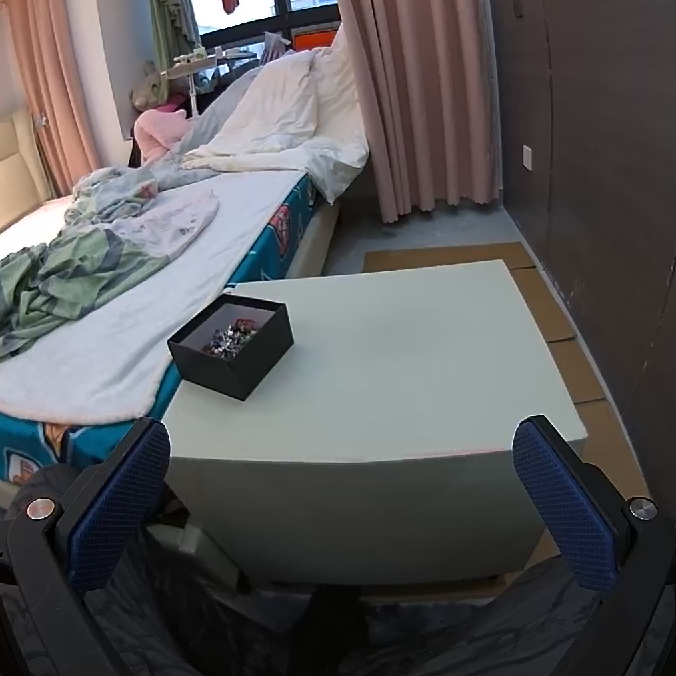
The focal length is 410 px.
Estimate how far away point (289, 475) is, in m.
0.37
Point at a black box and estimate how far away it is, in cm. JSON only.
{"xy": [239, 375], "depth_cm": 43.3}
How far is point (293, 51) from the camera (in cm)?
243.8
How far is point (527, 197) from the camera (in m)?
1.55
